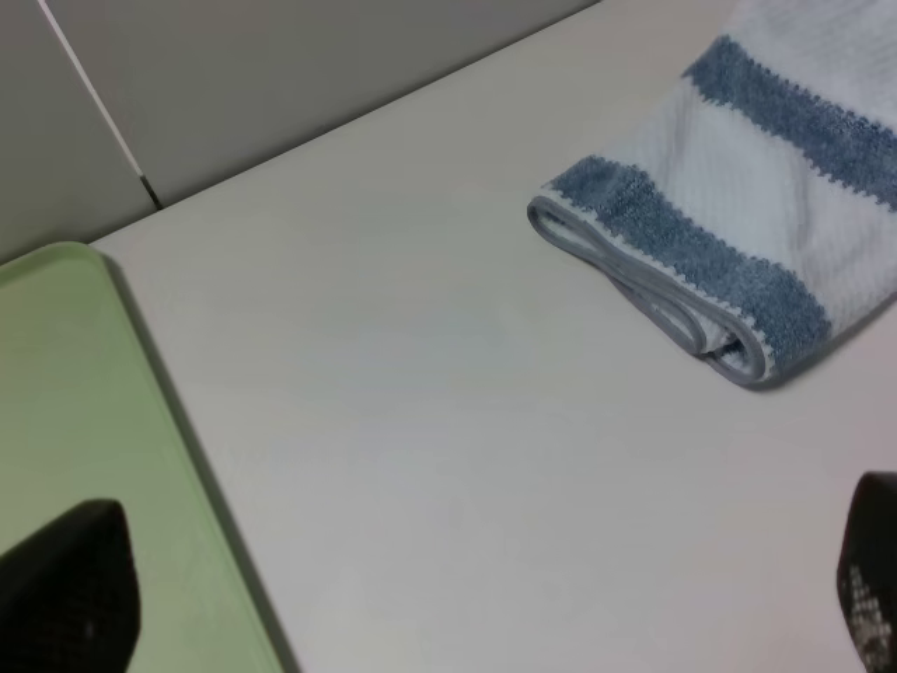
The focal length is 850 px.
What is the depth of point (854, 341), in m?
0.492
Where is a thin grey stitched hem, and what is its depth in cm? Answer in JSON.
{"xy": [642, 283], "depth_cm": 47.9}
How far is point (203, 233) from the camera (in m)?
0.581
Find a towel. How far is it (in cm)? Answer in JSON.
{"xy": [739, 218], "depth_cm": 48.4}
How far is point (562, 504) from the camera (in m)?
0.451
